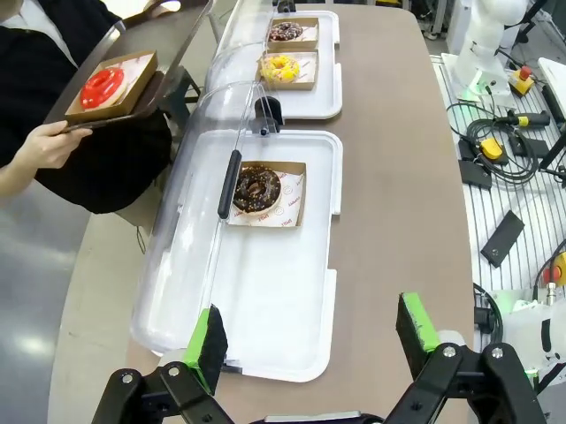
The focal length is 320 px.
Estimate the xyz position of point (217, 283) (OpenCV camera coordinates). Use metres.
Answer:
(-0.110, 0.115, 0.527)

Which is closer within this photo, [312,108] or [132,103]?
[132,103]

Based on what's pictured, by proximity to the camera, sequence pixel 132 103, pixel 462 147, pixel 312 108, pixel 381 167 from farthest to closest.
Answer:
pixel 462 147
pixel 312 108
pixel 381 167
pixel 132 103

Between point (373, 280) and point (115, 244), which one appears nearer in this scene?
point (373, 280)

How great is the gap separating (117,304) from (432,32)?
9.317ft

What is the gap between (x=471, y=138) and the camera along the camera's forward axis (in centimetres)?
75.4

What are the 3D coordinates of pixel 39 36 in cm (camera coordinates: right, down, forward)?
(-46.6, -34.5, 41.4)

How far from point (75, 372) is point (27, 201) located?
1.312 meters

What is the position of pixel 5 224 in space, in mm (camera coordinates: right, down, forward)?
(-2078, 67, 1764)

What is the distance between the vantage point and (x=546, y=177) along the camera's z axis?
0.703 metres

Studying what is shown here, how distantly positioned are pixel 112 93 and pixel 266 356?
0.488 m

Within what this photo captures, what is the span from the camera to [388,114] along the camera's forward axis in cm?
65.7

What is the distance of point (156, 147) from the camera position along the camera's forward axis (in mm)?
790

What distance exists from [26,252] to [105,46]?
1819 millimetres

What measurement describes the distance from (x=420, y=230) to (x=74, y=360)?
175.2 centimetres

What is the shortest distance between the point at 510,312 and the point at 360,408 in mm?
409

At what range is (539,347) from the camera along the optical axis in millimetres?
397

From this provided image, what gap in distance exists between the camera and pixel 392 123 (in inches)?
25.36

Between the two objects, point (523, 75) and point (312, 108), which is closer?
point (312, 108)

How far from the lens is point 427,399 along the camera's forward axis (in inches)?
2.88

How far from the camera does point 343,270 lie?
523mm

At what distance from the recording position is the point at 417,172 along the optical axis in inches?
23.09

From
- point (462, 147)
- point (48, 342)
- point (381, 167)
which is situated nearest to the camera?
point (381, 167)
